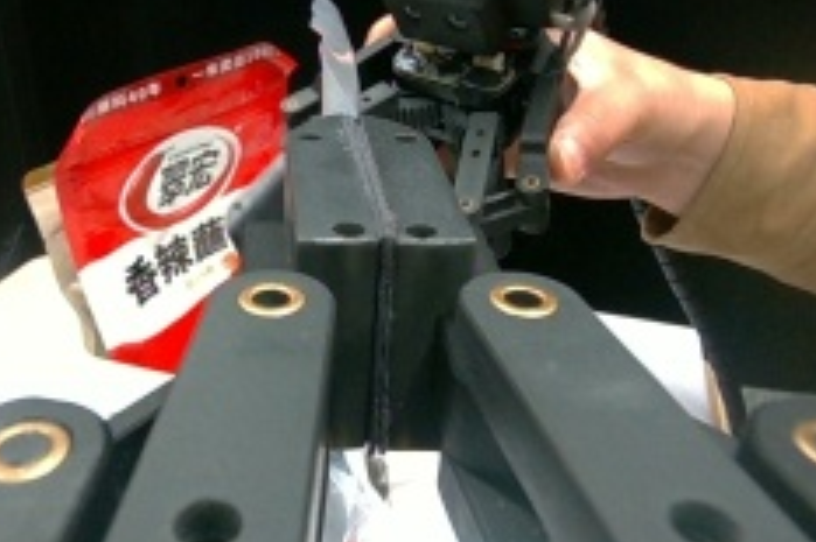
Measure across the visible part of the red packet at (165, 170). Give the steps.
Real span ≈ 16.8 cm
Endpoints: (101, 333), (209, 60)
Apparent span = √((209 − 101)² + (333 − 60)²) = 294 px
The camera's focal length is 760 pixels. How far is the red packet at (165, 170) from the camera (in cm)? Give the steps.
Depth = focal length × real span ÷ apparent span = 760 × 16.8 ÷ 294 = 43.4 cm
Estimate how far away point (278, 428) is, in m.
0.060
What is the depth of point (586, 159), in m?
0.296
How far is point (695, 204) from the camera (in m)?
0.352
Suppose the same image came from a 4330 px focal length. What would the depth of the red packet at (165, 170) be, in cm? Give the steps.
Depth = focal length × real span ÷ apparent span = 4330 × 16.8 ÷ 294 = 247.4 cm
